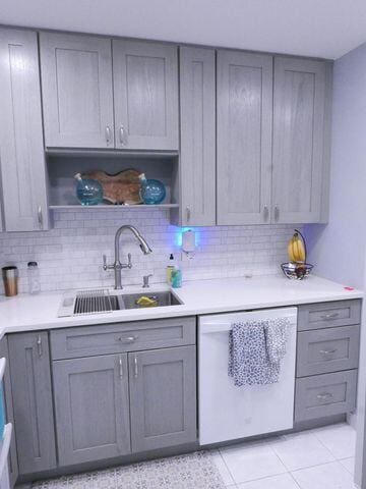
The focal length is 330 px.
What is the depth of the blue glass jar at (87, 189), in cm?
212.3
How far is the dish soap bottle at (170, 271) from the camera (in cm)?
241.2
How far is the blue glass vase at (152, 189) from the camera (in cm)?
222.5
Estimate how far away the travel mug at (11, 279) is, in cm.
213.3
